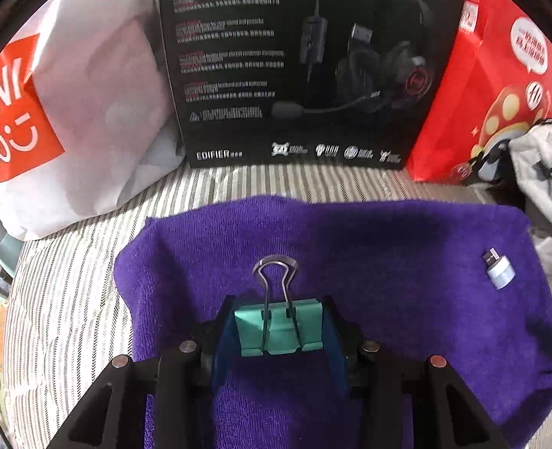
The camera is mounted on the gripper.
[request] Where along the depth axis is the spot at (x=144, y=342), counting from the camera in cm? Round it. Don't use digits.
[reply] nine centimetres
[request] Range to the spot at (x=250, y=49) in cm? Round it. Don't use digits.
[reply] twelve centimetres
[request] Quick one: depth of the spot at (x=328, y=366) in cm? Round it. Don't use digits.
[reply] eleven centimetres
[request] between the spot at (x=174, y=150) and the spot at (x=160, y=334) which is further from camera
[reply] the spot at (x=174, y=150)
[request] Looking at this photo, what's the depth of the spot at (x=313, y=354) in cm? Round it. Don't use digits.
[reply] eleven centimetres
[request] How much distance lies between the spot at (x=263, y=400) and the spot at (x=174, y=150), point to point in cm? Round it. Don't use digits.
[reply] twenty centimetres
